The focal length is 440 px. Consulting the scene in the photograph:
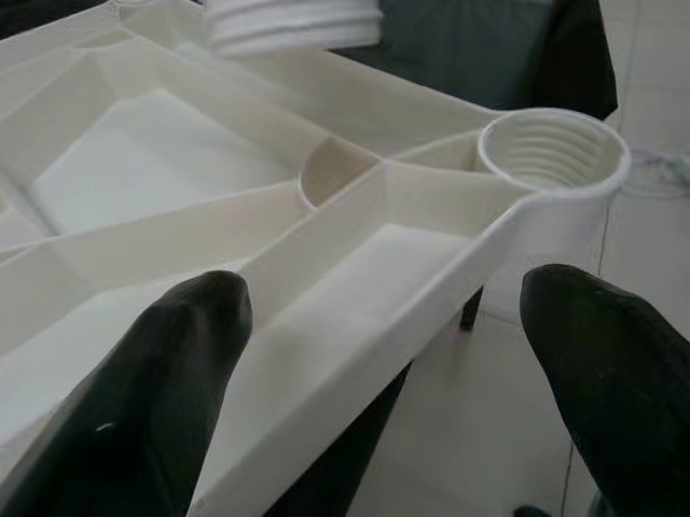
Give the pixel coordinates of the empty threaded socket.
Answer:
(551, 151)

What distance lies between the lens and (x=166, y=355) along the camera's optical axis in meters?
0.07

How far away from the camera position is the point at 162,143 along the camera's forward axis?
0.765 feet

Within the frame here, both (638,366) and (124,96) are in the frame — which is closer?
(638,366)

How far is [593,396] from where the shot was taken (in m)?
0.08

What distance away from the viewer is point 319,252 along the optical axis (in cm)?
16.5

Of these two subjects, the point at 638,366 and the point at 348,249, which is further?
the point at 348,249

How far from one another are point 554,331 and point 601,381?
0.049ft

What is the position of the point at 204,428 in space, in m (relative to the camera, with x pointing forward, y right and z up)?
(0.075, -0.025, -0.028)

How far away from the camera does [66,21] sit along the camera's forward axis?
0.817 feet

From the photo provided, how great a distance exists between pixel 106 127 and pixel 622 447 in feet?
0.93

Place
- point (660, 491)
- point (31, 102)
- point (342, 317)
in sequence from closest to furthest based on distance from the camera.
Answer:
point (660, 491)
point (342, 317)
point (31, 102)

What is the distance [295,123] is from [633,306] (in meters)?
0.17

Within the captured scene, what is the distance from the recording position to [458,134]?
0.20 metres

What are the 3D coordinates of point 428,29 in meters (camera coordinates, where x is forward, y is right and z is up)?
(0.492, 0.088, 0.258)

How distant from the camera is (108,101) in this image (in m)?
0.27

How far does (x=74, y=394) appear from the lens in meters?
0.06

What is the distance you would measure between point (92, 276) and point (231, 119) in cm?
10.6
